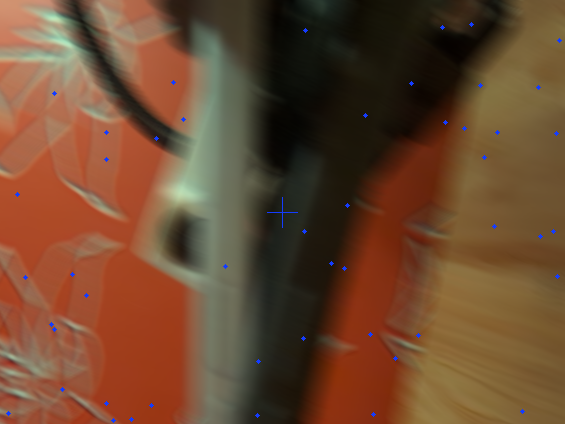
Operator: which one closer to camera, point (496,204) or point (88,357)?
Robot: point (496,204)
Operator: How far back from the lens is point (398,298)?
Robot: about 28.5 in
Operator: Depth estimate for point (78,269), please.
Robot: about 26.8 in
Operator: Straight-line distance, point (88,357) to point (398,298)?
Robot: about 16.0 in
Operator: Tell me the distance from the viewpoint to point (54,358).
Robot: about 26.4 in
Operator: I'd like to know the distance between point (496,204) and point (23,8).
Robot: about 22.4 in
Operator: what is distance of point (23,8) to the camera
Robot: about 27.4 in
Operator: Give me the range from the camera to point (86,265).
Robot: about 26.9 in
